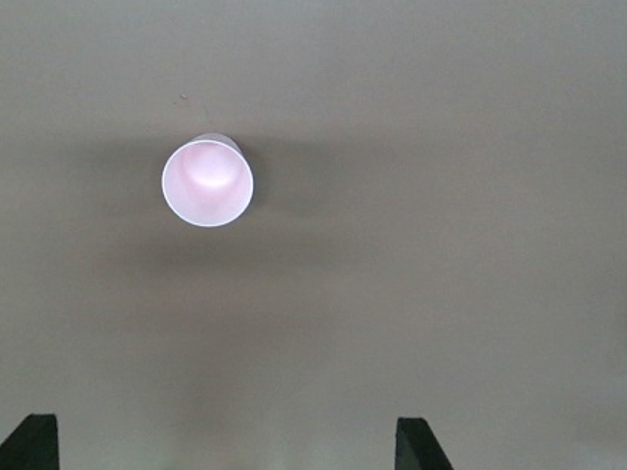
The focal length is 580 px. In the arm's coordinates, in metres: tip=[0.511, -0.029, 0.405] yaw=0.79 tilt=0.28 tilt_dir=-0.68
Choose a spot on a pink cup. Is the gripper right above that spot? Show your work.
Pink cup: pixel (207, 176)
Spot straight below the gripper: (242, 125)
Error right in the image ≈ -0.033 m
Error up in the image ≈ -0.042 m
Image right, in the arm's axes = (cos(yaw), sin(yaw)) = (cos(0.79), sin(0.79)) = (0.704, 0.710)
Image up, in the arm's axes = (-sin(yaw), cos(yaw)) = (-0.710, 0.704)
Move = error right · image right + error up · image up = -0.033 · (0.704, 0.710) + (-0.042) · (-0.710, 0.704) = (0.007, -0.053) m
Goal = tip + move = (0.511, -0.029) + (0.007, -0.053) = (0.518, -0.082) m
Length of the move = √(0.007² + (-0.053)²) = 0.053 m
Lined up (within 0.02 m)? 0.053 ≥ 0.02, so no
